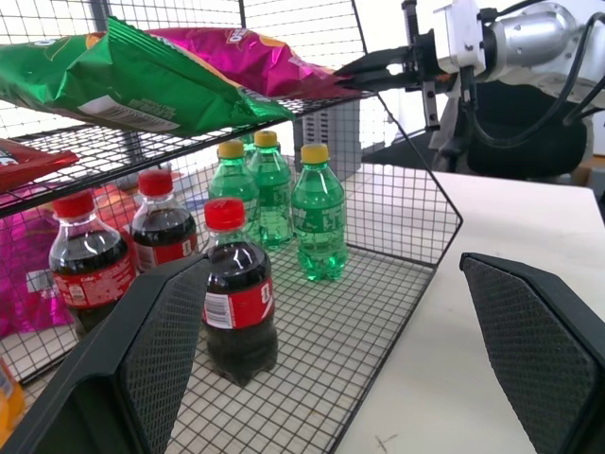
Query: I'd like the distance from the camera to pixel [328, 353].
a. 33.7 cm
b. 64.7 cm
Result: a
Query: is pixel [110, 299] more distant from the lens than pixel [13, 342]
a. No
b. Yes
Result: a
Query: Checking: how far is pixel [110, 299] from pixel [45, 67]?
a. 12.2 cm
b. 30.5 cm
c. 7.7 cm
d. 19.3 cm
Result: d
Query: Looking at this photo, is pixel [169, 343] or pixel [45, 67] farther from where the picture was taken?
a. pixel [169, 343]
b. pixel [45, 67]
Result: b
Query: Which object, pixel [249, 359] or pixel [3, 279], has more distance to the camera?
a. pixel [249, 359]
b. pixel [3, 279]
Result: b
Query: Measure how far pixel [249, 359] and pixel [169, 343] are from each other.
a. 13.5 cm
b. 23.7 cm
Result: b
